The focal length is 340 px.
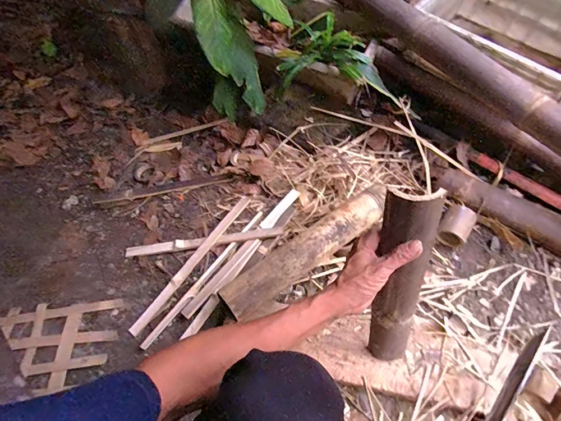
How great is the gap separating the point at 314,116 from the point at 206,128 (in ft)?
1.183

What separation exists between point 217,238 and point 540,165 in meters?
0.815

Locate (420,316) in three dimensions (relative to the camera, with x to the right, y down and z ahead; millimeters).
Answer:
(301, 227, 735)

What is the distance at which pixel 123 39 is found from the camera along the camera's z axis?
1.160m

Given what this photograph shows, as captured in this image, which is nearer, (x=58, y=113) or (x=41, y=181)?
(x=41, y=181)

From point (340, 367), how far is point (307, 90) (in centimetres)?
71.4

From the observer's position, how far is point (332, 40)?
2.913 ft

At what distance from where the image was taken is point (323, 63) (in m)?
0.927

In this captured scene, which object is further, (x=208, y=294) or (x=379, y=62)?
(x=379, y=62)

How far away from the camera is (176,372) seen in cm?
37.6

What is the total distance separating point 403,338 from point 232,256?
40.7cm

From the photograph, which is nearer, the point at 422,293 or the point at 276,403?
the point at 276,403

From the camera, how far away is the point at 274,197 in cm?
94.1

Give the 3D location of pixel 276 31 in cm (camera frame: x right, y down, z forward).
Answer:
(-1.2, -52.4, 100.2)

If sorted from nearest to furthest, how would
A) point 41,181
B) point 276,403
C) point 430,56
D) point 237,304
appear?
point 276,403 < point 237,304 < point 430,56 < point 41,181

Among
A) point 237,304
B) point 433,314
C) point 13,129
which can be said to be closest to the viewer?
point 237,304

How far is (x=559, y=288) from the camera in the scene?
0.757 m

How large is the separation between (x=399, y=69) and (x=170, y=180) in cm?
73.0

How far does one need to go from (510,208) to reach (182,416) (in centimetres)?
82.5

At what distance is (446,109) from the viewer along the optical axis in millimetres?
952

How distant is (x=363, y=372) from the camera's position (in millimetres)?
646

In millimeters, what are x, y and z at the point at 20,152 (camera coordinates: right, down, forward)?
(-964, -215, 1267)

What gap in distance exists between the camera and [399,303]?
1.740 feet
